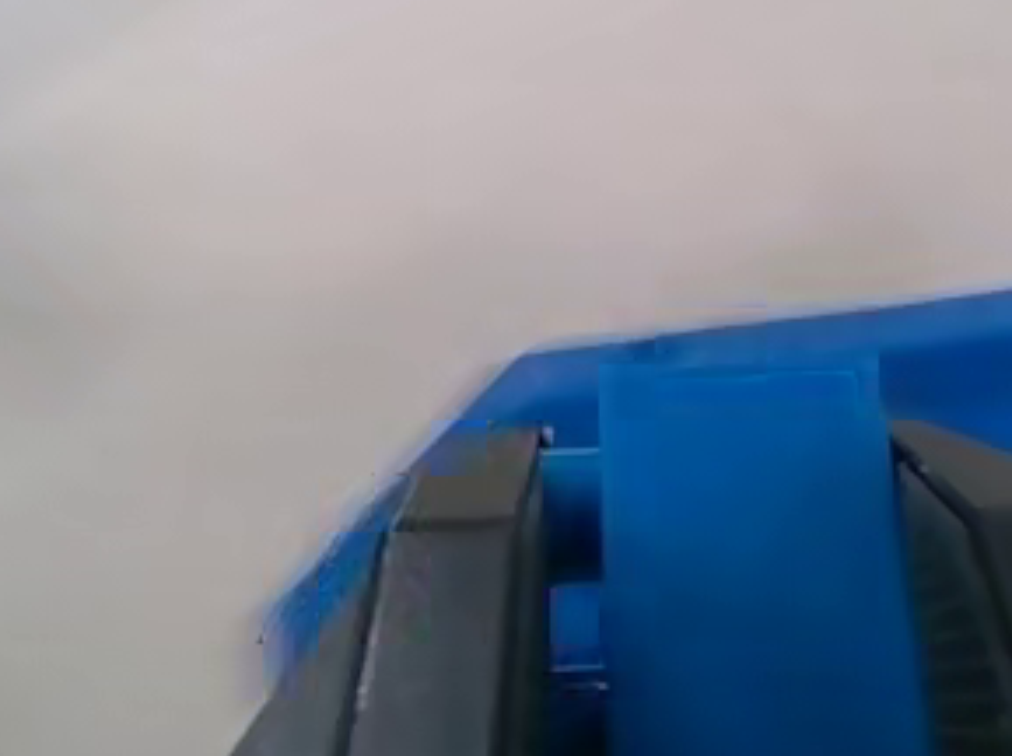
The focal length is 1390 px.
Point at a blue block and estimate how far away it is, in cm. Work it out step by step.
Location: (768, 722)
Edge pixels: (599, 623), (903, 600)
Span in pixels = √((903 − 599)² + (623 − 600)²) = 305 px
Real span ≈ 1.8 cm
Depth = focal length × real span / span in pixels = 1390 × 1.8 / 305 = 8.2 cm
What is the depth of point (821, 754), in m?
0.079
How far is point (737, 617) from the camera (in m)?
0.083
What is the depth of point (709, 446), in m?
0.089
